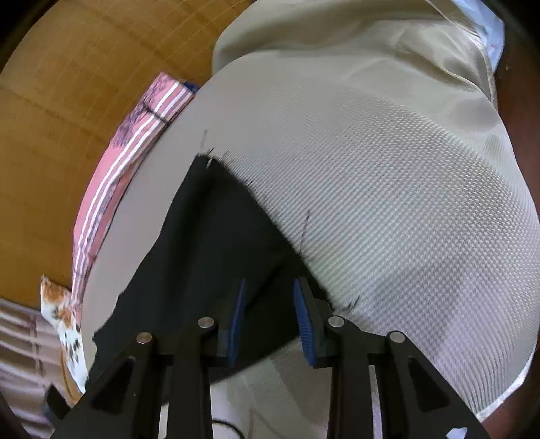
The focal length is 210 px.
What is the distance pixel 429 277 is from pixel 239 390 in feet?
0.454

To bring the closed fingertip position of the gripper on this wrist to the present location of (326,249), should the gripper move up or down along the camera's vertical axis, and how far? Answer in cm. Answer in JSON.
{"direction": "up", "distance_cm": 2.5}

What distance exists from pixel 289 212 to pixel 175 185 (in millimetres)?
188

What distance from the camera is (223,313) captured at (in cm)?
8.4

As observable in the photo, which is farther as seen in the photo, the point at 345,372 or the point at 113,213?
the point at 113,213

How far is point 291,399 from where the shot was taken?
9.3 cm

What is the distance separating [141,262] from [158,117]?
29.9cm

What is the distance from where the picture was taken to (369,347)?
0.064 m

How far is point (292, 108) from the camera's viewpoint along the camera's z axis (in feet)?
0.563

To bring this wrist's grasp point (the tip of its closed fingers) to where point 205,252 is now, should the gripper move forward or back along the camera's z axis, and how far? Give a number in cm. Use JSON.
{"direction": "forward", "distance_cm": 4.1}

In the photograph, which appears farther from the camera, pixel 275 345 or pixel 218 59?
pixel 218 59

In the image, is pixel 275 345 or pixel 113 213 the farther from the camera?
pixel 113 213

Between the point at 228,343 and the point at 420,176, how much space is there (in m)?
0.126

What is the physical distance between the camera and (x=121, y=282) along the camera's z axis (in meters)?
0.291

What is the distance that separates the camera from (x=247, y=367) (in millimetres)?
116

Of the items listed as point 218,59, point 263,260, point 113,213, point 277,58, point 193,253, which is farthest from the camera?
point 113,213

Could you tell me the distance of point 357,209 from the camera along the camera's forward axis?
0.362 feet

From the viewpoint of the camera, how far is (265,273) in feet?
0.428

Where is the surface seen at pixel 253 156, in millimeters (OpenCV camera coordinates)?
(-13, -65, 178)

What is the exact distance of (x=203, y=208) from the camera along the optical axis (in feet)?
0.621

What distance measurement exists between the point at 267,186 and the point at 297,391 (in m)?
0.142

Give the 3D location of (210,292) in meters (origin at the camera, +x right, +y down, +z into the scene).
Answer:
(-0.046, 0.050, 0.154)

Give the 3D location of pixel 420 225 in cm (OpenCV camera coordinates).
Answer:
(7.8, -0.2, 8.7)

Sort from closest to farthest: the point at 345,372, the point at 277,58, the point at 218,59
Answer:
the point at 345,372, the point at 277,58, the point at 218,59

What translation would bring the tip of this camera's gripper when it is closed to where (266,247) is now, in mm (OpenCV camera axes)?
(-3, -24, 8)

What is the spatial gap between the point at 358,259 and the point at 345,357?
0.057m

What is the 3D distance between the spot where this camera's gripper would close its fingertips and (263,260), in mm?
18
